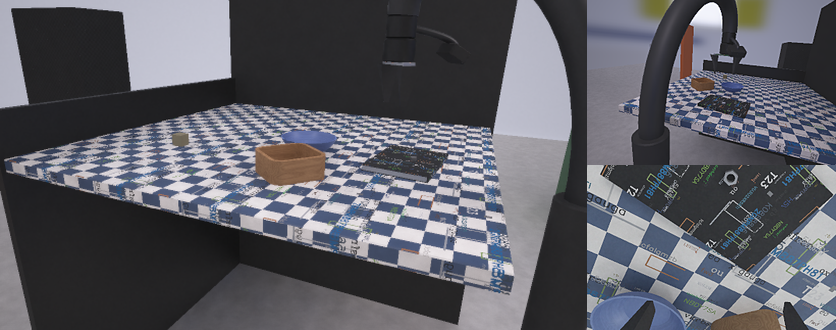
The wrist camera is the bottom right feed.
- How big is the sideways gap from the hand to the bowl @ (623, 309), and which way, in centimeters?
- Left 15.9 cm.
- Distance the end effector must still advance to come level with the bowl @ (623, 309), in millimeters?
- Approx. 124 mm.
